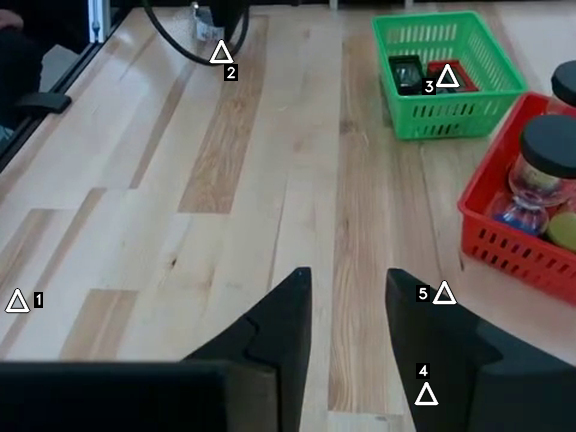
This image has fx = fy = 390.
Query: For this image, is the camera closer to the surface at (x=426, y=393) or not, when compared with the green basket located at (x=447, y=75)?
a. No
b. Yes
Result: b
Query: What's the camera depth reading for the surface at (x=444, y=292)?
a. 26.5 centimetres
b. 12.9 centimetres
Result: a
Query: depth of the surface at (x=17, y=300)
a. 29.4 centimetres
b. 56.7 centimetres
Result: a
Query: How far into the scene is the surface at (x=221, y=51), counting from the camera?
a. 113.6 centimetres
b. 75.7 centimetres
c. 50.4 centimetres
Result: c
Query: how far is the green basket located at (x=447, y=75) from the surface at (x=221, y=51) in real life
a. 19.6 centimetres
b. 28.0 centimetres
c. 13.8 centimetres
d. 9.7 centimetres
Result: b
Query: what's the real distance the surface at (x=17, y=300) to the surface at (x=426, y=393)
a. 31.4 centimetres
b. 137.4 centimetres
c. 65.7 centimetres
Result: a
